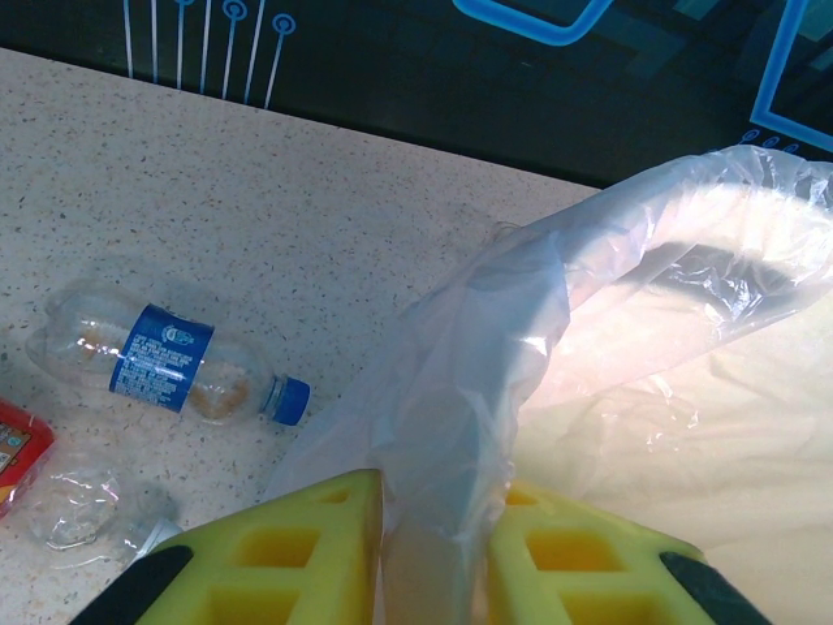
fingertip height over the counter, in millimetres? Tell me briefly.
The drop is 274mm.
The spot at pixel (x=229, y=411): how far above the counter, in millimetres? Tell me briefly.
It's 23mm up.
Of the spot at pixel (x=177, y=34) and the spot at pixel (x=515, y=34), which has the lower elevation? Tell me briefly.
It's the spot at pixel (x=177, y=34).
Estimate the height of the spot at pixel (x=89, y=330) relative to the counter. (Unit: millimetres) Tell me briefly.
Its height is 54mm.
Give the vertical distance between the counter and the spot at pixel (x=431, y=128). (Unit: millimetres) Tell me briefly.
Its height is 21mm.
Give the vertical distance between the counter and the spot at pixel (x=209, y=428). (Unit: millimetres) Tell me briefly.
It's 0mm up.
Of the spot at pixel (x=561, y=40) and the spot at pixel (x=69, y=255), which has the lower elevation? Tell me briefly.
It's the spot at pixel (x=69, y=255).
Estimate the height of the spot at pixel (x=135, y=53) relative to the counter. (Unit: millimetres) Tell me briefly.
Its height is 21mm.
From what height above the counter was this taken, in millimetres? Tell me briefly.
It's 364mm up.
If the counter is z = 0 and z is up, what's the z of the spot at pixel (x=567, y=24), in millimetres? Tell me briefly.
Its height is 161mm.
